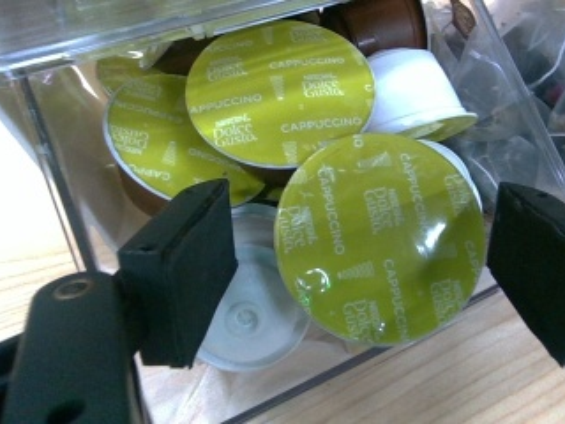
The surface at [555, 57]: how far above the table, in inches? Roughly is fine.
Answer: about 3 inches
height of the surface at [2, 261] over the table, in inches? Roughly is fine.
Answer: about 0 inches
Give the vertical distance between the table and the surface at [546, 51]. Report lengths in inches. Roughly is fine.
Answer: about 3 inches
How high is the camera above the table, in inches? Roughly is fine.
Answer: about 7 inches
